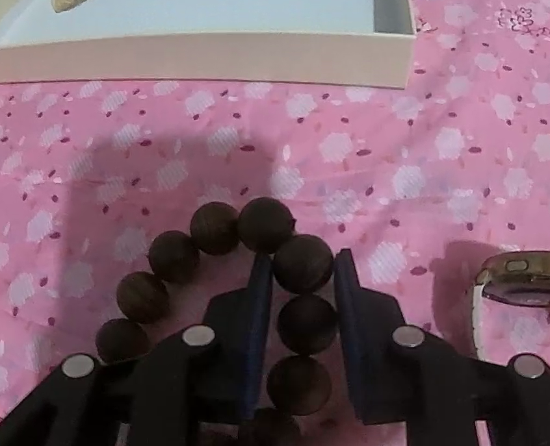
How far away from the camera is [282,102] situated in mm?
192

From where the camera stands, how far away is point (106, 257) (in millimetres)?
159

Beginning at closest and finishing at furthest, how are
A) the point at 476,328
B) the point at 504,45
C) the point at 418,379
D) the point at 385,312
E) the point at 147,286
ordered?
the point at 418,379 → the point at 385,312 → the point at 476,328 → the point at 147,286 → the point at 504,45

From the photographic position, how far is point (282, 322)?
11.9 cm

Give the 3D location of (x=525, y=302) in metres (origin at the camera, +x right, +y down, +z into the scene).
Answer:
(0.090, 0.033, 0.124)

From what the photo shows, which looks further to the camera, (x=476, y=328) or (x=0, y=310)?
(x=0, y=310)

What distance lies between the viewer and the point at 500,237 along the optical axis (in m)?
0.144

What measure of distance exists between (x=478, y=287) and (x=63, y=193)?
0.598 ft

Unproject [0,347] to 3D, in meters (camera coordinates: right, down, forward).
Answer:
(-0.120, 0.060, 0.141)

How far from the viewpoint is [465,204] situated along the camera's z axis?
15.3 cm

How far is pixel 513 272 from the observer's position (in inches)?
4.33

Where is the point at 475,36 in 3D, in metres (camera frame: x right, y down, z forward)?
(0.120, -0.109, 0.199)

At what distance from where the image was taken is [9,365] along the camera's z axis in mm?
137

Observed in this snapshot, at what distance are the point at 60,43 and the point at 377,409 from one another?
231 mm

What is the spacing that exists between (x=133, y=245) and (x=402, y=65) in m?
0.147

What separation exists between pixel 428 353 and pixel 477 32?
0.691 feet

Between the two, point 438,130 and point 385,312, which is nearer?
point 385,312

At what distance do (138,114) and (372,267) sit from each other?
14.0cm

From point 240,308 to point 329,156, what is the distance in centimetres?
10.1

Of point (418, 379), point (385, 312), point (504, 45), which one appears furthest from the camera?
point (504, 45)

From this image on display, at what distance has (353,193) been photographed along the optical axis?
0.163 metres

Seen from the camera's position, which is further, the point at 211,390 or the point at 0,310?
the point at 0,310

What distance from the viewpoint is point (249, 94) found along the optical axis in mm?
196
